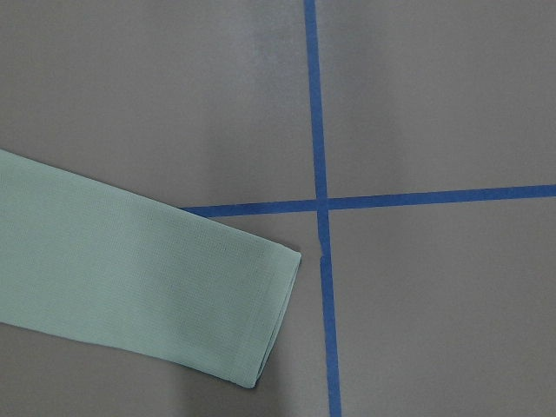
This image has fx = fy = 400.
The z-distance from the camera to the surface at (x=85, y=90) is 0.372 m.
The range from the camera to the surface at (x=444, y=400) is 0.335 m.
Judging by eye, the surface at (x=77, y=79) is 0.374 m from the camera.
The z-distance from the camera to the surface at (x=410, y=92) is 0.353 m.
The surface at (x=228, y=381) has a depth from the camera of 0.348 m.
The Euclidean distance from the surface at (x=85, y=90) to the surface at (x=228, y=381) measures 0.294 m.
